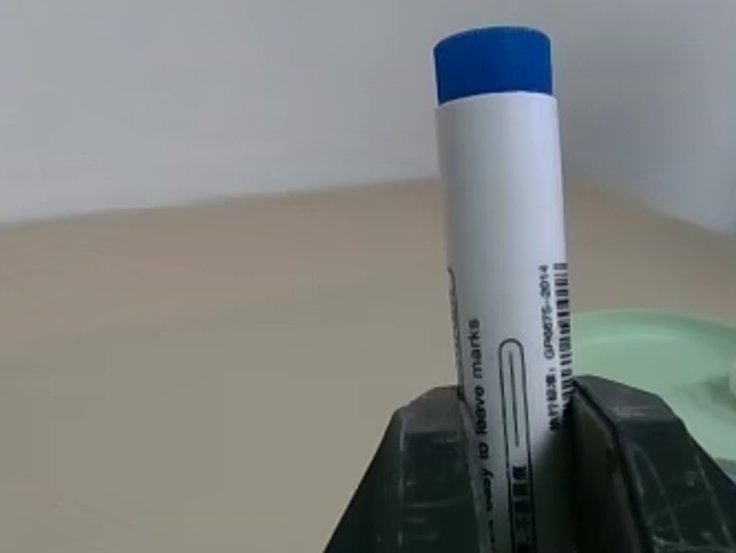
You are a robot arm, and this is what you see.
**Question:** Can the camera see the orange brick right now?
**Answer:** Nope

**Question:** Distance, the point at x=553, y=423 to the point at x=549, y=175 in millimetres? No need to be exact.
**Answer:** 26

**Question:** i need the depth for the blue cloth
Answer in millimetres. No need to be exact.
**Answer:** No blue cloth visible

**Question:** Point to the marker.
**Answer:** x=500, y=246

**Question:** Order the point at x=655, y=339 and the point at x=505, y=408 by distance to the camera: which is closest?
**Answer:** point at x=505, y=408

